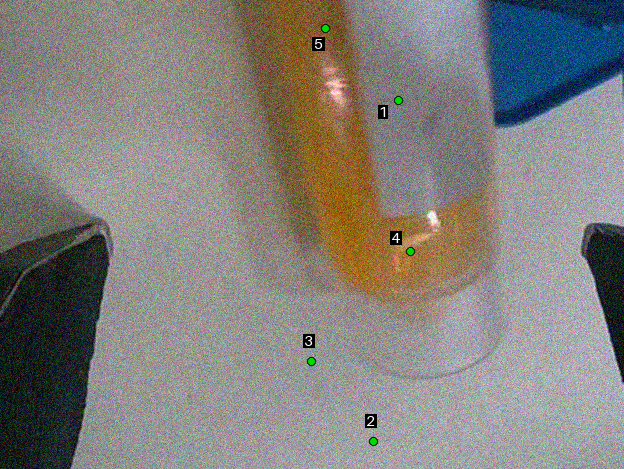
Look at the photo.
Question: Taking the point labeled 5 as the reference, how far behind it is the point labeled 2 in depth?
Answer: 6.5 centimetres

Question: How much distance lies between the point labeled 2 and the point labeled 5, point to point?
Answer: 9.7 centimetres

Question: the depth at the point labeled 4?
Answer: 10.9 centimetres

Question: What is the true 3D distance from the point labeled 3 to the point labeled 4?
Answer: 3.5 centimetres

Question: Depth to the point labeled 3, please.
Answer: 13.2 centimetres

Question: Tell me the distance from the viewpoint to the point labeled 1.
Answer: 9.0 centimetres

